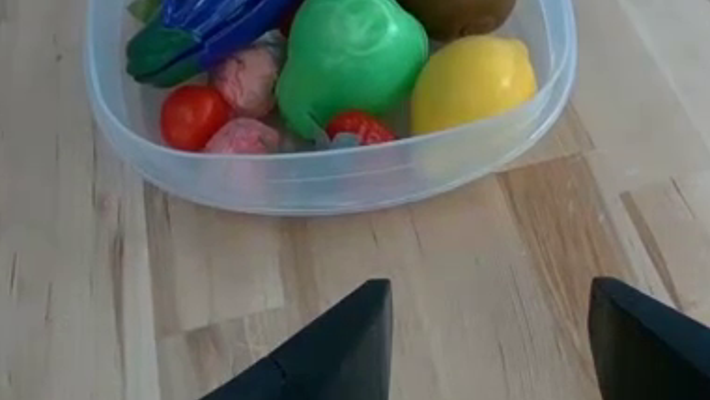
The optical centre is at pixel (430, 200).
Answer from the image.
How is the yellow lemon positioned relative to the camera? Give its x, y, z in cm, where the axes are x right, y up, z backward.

[1.2, 4.1, -20.6]

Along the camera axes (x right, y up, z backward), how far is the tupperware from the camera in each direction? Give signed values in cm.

[-2.6, 0.8, -20.6]

